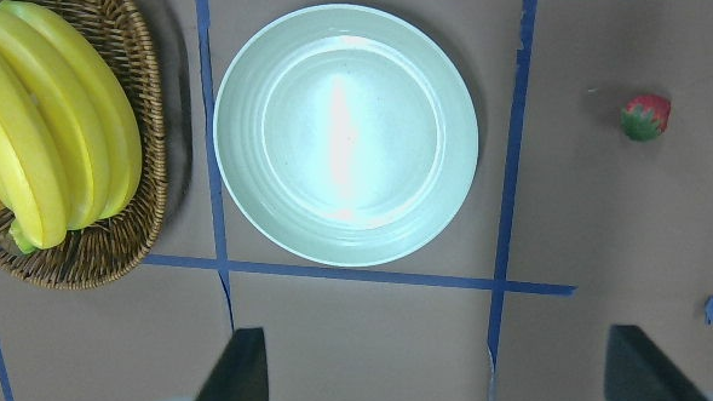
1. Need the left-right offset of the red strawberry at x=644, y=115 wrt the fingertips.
Right: 15.4 centimetres.
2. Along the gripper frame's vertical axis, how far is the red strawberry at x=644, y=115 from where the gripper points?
Up: 4.9 centimetres.
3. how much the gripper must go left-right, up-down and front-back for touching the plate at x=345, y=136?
Left: 5.5 centimetres; up: 3.1 centimetres; forward: 28.6 centimetres.
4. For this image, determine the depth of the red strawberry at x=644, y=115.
38.5 centimetres.
